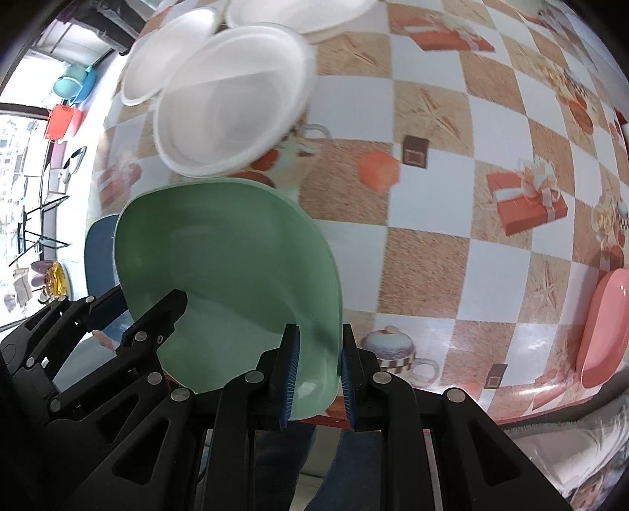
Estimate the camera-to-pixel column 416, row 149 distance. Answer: 7.4 inches
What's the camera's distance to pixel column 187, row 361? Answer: 5.7 inches
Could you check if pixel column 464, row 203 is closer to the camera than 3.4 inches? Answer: No
